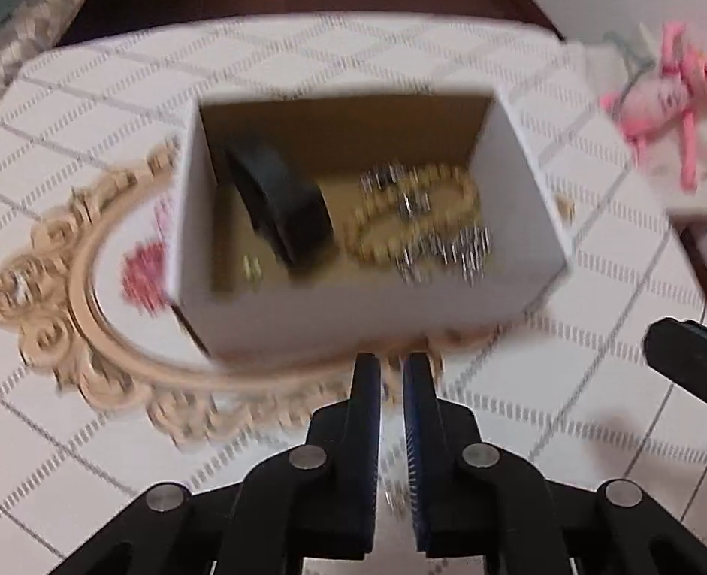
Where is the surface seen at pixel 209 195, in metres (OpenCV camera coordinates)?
(-0.082, -0.051, 0.249)

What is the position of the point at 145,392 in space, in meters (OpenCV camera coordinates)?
(-0.110, 0.057, 0.223)

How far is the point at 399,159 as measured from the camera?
0.935ft

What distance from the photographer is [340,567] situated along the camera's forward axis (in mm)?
193

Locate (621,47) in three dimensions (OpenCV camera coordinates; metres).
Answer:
(0.562, -0.497, 0.753)

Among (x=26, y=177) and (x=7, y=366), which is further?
(x=26, y=177)

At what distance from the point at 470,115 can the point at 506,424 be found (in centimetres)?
17.9

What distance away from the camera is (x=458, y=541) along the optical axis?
63 millimetres

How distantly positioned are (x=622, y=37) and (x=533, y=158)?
904 mm

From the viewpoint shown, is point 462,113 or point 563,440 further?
point 462,113

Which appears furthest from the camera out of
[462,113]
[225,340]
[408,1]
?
[408,1]

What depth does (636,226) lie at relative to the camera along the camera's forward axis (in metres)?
0.29

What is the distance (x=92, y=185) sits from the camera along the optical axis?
0.28 m

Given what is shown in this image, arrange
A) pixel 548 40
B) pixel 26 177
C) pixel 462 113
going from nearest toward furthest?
pixel 462 113 → pixel 26 177 → pixel 548 40

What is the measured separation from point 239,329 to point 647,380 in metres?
0.24

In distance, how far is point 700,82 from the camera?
0.56 metres

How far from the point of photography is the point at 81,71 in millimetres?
330

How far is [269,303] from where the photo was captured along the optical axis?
184 mm

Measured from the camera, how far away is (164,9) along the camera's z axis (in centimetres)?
109.0

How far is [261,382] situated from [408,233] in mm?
121

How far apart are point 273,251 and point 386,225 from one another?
70 mm

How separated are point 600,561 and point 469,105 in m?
0.25

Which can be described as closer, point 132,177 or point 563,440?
point 563,440
